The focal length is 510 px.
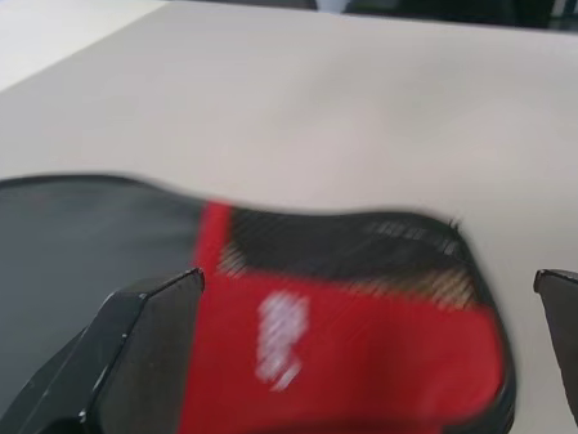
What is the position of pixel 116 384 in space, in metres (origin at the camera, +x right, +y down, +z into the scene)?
(-0.022, 0.021, 0.066)

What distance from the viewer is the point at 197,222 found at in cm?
27.4

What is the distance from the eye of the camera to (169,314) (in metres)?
0.086

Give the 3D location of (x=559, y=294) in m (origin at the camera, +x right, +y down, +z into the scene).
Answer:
(0.051, 0.015, 0.092)

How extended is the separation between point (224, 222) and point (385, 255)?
8.5cm

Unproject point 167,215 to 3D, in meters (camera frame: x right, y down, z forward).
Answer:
(-0.063, 0.000, 0.278)

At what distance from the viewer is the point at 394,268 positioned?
227 mm

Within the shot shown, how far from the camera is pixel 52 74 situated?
50.6 centimetres

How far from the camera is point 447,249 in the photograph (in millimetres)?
236

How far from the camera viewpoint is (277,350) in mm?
174

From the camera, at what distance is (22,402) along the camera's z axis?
0.063 meters

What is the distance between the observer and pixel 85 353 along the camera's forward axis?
68mm

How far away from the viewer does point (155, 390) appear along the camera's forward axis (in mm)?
77
